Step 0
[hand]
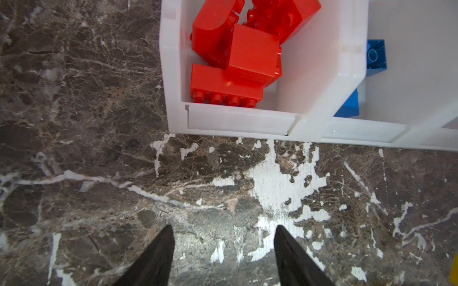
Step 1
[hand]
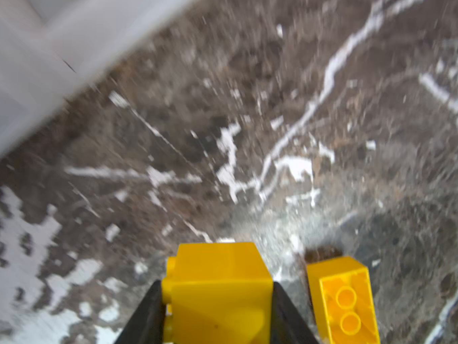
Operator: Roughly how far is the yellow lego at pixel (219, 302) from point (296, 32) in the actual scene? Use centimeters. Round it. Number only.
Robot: 17
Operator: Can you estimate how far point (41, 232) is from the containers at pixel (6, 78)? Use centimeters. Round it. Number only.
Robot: 10
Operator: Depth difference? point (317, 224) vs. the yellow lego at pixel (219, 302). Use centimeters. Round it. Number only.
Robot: 8
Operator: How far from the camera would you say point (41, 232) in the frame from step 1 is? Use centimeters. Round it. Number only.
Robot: 15
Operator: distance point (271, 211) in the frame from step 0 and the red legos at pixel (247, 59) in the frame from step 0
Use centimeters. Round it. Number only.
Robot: 15
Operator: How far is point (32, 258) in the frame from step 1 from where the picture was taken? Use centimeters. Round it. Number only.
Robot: 15
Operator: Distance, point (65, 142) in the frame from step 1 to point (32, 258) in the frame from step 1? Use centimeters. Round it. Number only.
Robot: 8
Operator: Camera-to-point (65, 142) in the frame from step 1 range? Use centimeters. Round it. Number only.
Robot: 15
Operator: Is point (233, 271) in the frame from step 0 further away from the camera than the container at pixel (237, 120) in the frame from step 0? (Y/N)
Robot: Y
